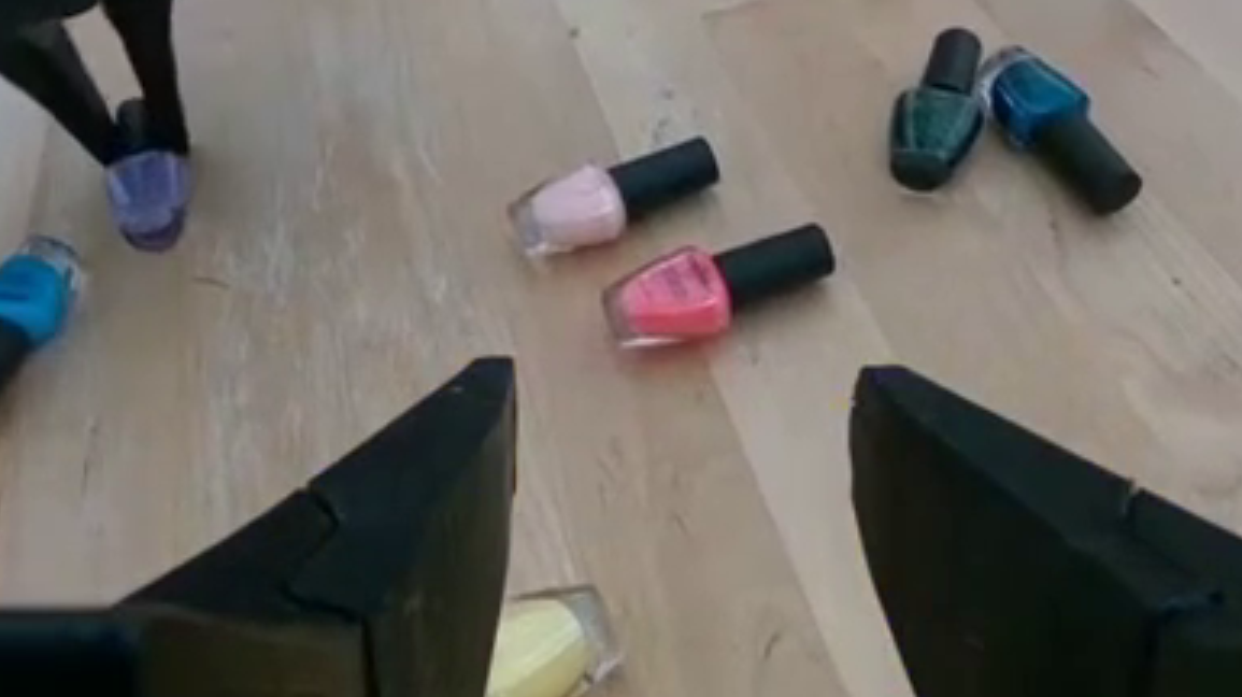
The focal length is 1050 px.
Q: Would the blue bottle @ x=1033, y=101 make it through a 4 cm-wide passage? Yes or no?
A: yes
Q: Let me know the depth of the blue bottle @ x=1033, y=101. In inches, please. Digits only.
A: 12.2
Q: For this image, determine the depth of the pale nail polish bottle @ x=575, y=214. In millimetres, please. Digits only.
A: 298
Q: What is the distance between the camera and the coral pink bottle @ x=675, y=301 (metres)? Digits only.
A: 0.272
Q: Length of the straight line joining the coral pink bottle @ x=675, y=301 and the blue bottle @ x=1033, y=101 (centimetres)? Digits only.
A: 12.9
